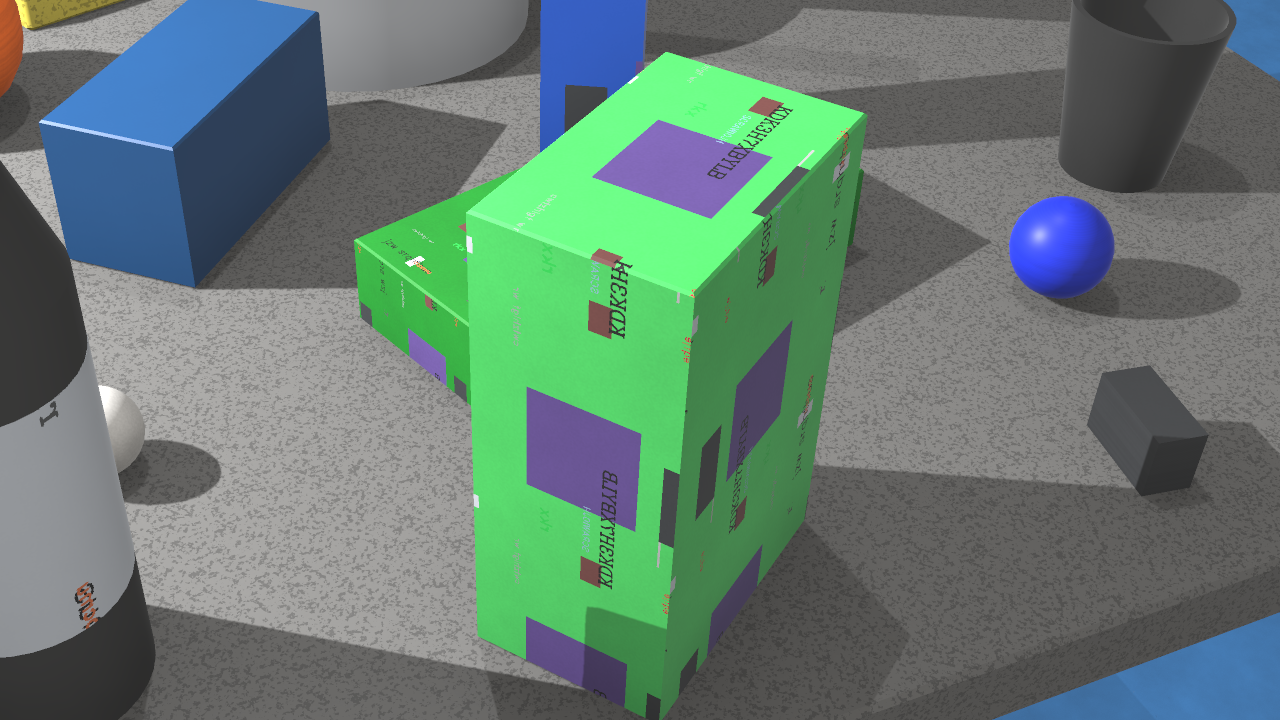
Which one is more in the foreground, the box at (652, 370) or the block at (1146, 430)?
It's the box.
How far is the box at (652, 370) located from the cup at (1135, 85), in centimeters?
Looks like 35.7 centimetres.
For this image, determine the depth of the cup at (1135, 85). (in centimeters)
Somewhere near 64.5 centimetres.
